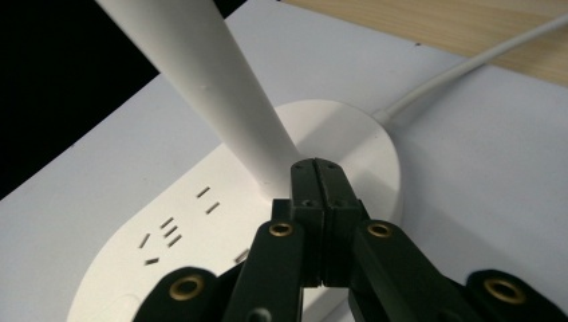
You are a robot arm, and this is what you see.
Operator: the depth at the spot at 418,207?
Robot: roughly 0.139 m
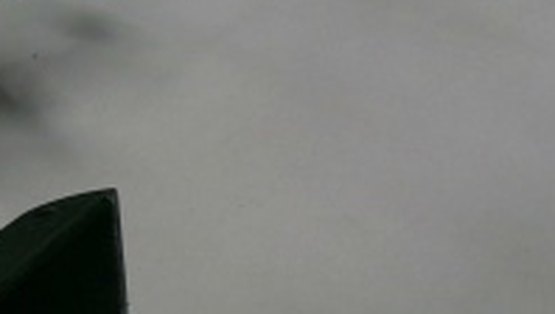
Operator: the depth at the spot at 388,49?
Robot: roughly 0.277 m
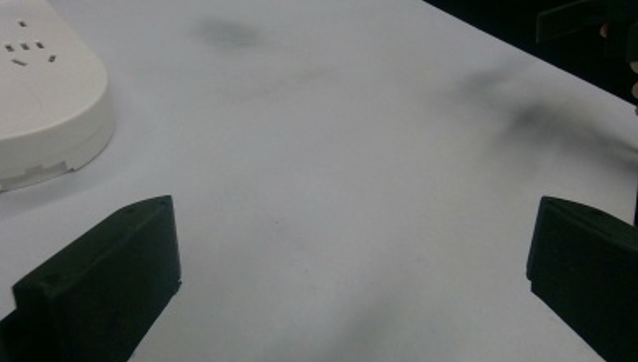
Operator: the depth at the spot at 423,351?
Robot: roughly 0.155 m
